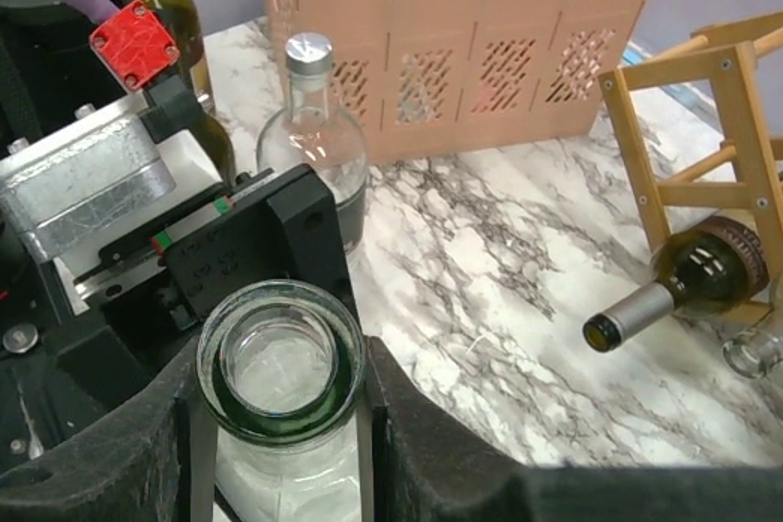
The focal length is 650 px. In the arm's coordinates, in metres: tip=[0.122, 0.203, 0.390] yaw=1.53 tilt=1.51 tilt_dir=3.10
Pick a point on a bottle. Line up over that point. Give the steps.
Bottle: at (314, 134)
Going straight down, the gripper lands at: (292, 347)
Offset right in the picture ~ 0.000 m
Offset up in the picture ~ 0.303 m
Picture right, in the arm's axes = (cos(yaw), sin(yaw)) = (cos(1.53), sin(1.53)) = (0.041, 0.999)
Picture up, in the arm's axes = (-sin(yaw), cos(yaw)) = (-0.999, 0.041)
Move = offset right * picture right + offset up * picture up = 0.000 * (0.041, 0.999) + 0.303 * (-0.999, 0.041) = (-0.303, 0.012) m
Target = tip + move = (0.122, 0.203) + (-0.303, 0.012) = (-0.181, 0.215) m
Distance to move = sqrt((-0.303)**2 + 0.012**2) = 0.303 m
Already lined up (within 0.02 m)? 0.303 >= 0.02, so no
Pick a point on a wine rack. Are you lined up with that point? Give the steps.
Wine rack: at (716, 57)
Going straight down, the gripper lands at: (292, 347)
Offset right in the picture ~ 0.280 m
Offset up in the picture ~ 0.307 m
Picture right, in the arm's axes = (cos(yaw), sin(yaw)) = (cos(1.53), sin(1.53)) = (0.041, 0.999)
Picture up, in the arm's axes = (-sin(yaw), cos(yaw)) = (-0.999, 0.041)
Move = offset right * picture right + offset up * picture up = 0.280 * (0.041, 0.999) + 0.307 * (-0.999, 0.041) = (-0.295, 0.292) m
Target = tip + move = (0.122, 0.203) + (-0.295, 0.292) = (-0.173, 0.495) m
Distance to move = sqrt((-0.295)**2 + 0.292**2) = 0.415 m
Lined up (within 0.02 m)? 0.415 >= 0.02, so no
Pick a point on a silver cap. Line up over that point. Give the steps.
Silver cap: at (309, 50)
Going straight down, the gripper lands at: (292, 347)
Offset right in the picture ~ -0.002 m
Offset up in the picture ~ 0.310 m
Picture right, in the arm's axes = (cos(yaw), sin(yaw)) = (cos(1.53), sin(1.53)) = (0.041, 0.999)
Picture up, in the arm's axes = (-sin(yaw), cos(yaw)) = (-0.999, 0.041)
Move = offset right * picture right + offset up * picture up = -0.002 * (0.041, 0.999) + 0.310 * (-0.999, 0.041) = (-0.310, 0.011) m
Target = tip + move = (0.122, 0.203) + (-0.310, 0.011) = (-0.188, 0.214) m
Distance to move = sqrt((-0.310)**2 + 0.011**2) = 0.310 m
Already lined up (within 0.02 m)? 0.310 >= 0.02, so no
